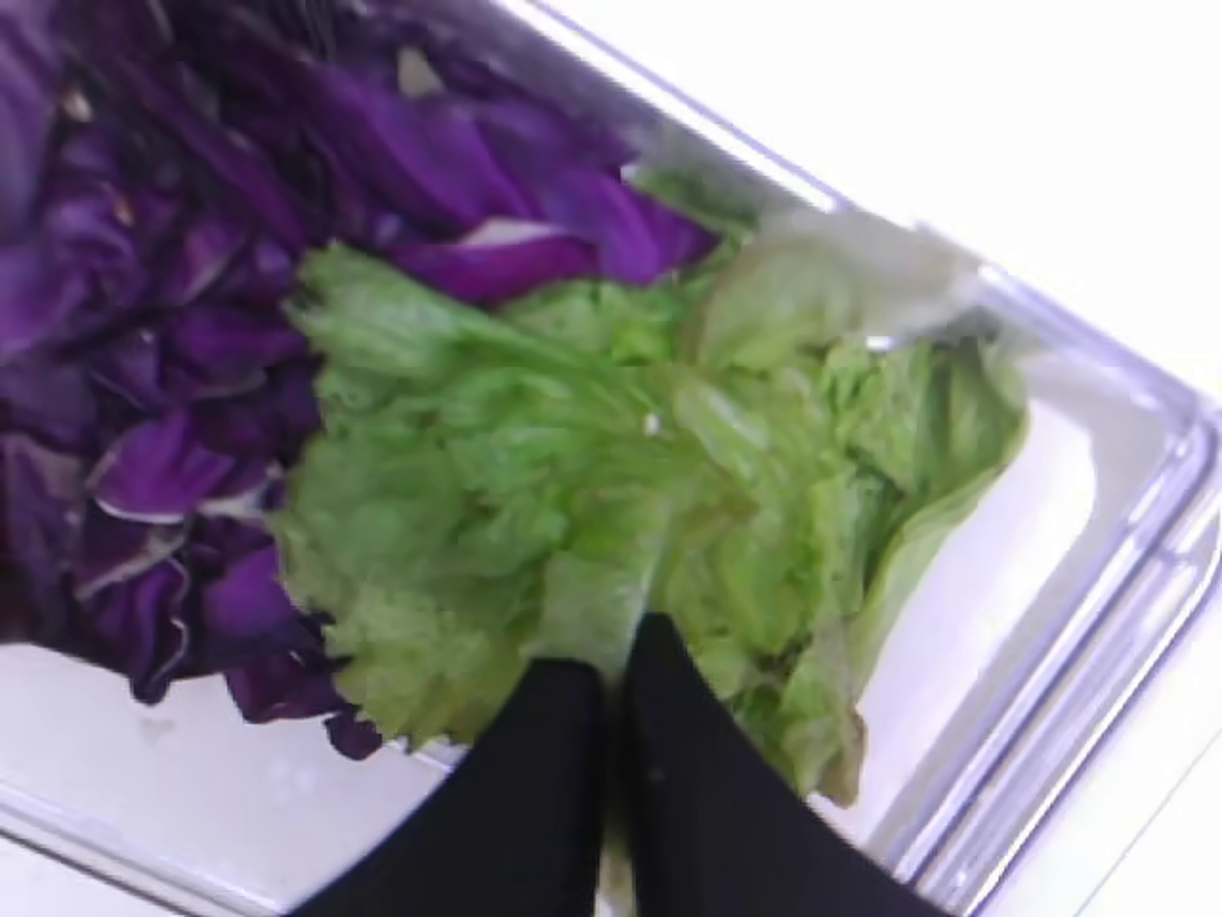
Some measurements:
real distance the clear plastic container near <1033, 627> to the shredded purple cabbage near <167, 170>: 178 mm
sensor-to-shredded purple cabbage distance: 140 mm
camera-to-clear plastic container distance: 190 mm
